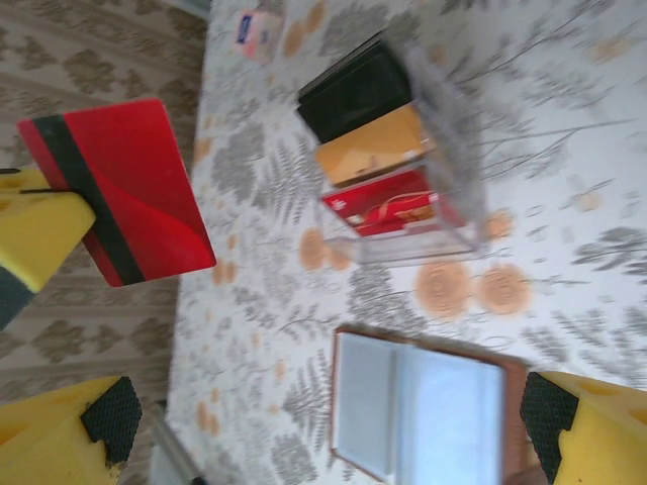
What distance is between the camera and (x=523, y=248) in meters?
0.221

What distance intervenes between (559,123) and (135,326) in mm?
690

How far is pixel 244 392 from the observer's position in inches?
18.00

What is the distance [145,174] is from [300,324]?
248 millimetres

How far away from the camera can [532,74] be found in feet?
0.735

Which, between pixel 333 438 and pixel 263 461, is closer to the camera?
pixel 333 438

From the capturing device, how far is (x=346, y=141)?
261 mm

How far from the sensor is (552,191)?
0.211m

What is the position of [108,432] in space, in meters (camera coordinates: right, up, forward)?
(-0.046, -0.040, 0.082)

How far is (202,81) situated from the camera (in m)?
0.650

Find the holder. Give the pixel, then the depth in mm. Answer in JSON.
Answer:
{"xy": [459, 180], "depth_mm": 234}

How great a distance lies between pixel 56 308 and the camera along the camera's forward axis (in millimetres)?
609

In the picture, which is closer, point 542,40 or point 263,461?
point 542,40

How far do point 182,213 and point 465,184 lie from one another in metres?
0.163

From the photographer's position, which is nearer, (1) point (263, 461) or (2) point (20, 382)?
(1) point (263, 461)

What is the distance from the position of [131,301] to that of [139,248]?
0.563 m

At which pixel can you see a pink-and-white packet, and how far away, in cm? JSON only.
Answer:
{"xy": [253, 28], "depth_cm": 45.3}

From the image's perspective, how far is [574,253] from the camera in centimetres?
20.0

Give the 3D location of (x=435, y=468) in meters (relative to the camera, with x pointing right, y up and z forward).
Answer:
(0.067, -0.139, 0.241)
